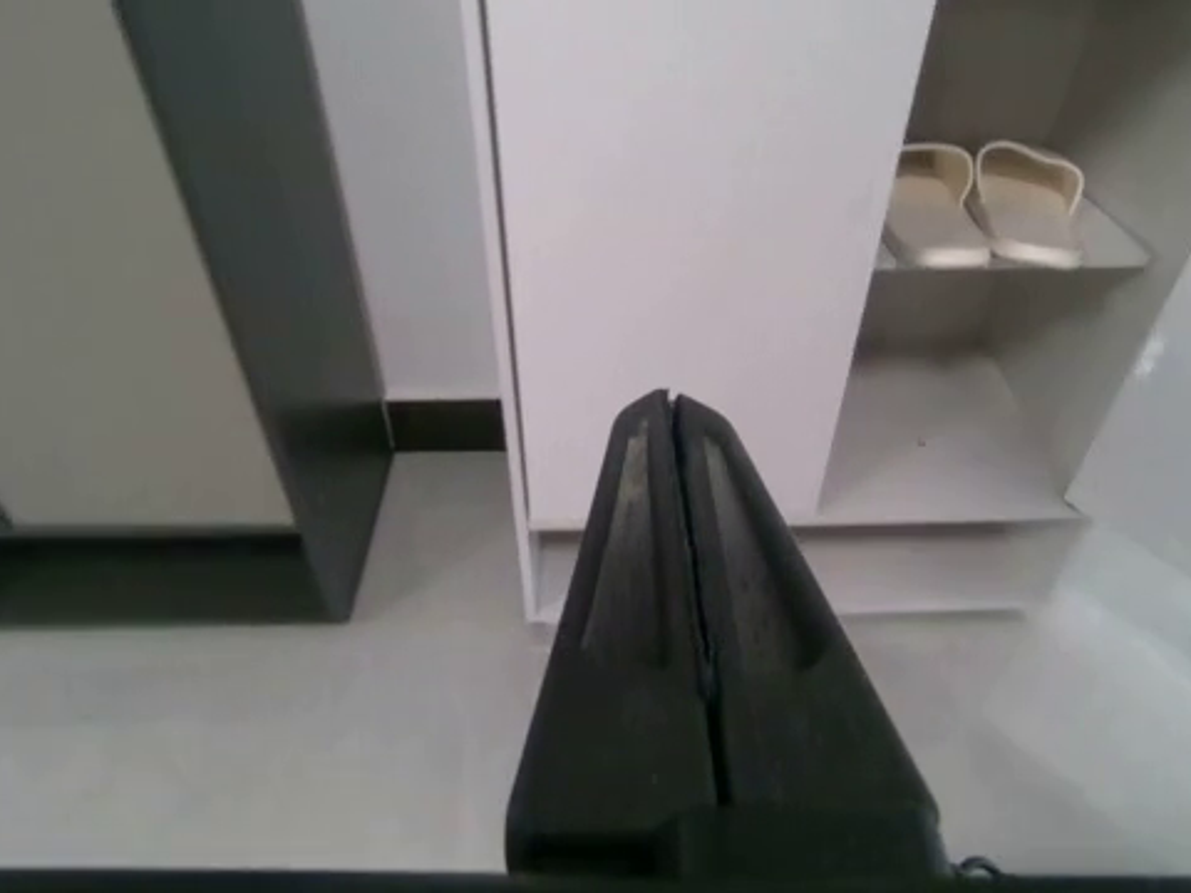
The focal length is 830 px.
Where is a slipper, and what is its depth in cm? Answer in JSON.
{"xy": [1023, 199], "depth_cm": 64.1}
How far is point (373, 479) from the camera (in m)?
0.89
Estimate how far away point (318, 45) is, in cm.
69.2
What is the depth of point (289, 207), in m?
0.65
